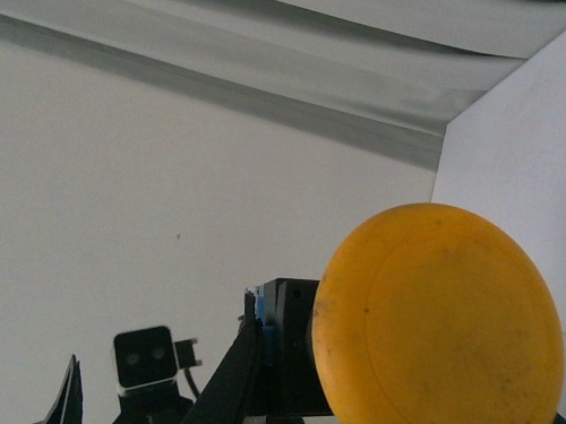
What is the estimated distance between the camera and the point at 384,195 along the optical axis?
0.800 metres

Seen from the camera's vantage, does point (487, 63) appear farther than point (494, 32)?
Yes

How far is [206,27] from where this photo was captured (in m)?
0.640

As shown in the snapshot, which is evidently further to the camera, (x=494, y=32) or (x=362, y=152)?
(x=362, y=152)

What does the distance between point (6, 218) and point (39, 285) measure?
0.389ft

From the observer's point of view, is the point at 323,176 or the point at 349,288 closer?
the point at 349,288

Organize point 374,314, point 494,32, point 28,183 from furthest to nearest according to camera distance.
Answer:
1. point 28,183
2. point 494,32
3. point 374,314

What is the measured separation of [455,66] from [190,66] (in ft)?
1.357

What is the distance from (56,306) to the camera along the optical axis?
2.317 feet

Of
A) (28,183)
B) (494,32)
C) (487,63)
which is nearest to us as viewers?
(494,32)

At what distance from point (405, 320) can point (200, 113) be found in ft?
2.475

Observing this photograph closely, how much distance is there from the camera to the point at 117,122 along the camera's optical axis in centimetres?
75.7

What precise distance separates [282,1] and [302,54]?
0.126 metres

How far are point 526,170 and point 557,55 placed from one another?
0.459ft

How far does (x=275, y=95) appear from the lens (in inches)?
31.45

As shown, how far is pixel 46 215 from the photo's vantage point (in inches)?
28.52

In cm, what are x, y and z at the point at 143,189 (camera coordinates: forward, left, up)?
(74.9, 23.0, 3.7)

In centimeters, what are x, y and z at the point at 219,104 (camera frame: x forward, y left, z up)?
(78.4, 11.0, 18.5)

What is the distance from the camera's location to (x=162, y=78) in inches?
30.55

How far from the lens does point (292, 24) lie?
0.584 metres

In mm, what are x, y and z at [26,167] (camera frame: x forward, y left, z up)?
(731, 412, 71)

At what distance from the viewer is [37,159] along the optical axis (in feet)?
2.409

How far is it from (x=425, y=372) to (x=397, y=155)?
78.6cm
